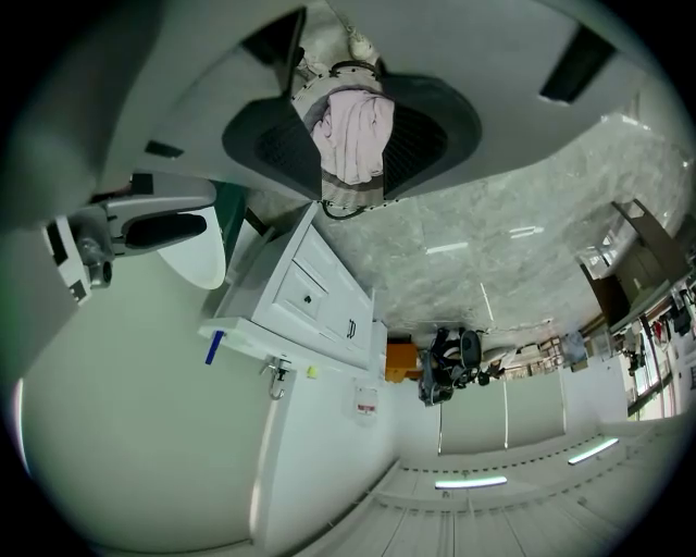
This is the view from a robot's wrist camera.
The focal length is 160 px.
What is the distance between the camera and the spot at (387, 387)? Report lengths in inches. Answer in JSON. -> {"estimate_in": 115.2}
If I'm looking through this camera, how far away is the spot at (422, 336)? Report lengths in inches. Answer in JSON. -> {"estimate_in": 96.0}
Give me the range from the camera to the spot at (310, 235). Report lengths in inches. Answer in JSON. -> {"estimate_in": 33.4}
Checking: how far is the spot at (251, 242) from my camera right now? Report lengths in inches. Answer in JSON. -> {"estimate_in": 41.7}
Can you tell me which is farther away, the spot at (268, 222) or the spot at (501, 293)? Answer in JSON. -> {"estimate": "spot at (501, 293)"}
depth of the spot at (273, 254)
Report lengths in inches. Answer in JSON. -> {"estimate_in": 30.2}
